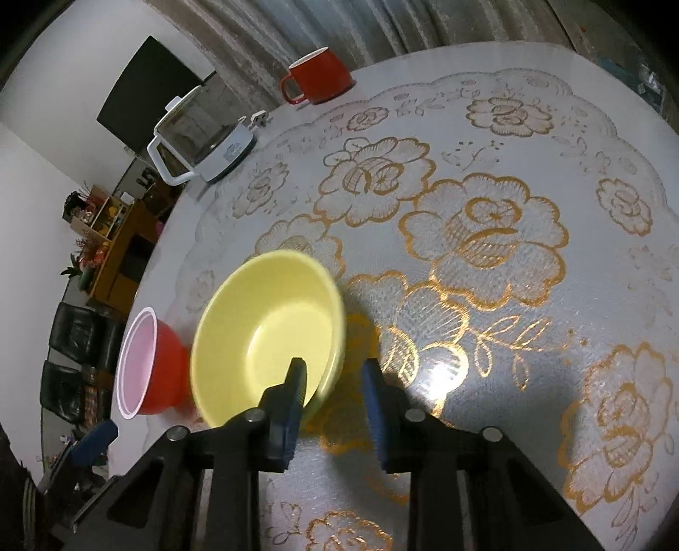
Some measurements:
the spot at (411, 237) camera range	16.5 centimetres.
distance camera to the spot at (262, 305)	18.2 centimetres.
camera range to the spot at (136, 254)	220.8 centimetres.
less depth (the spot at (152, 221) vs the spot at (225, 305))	The spot at (225, 305).
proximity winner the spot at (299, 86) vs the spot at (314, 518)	The spot at (314, 518).
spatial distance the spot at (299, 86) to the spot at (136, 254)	279.6 centimetres.
